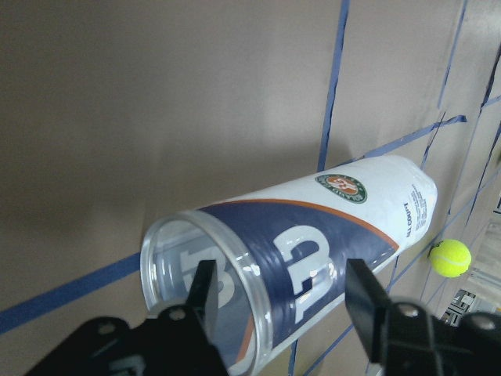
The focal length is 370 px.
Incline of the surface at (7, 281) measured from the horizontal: 0°
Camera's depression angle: 38°
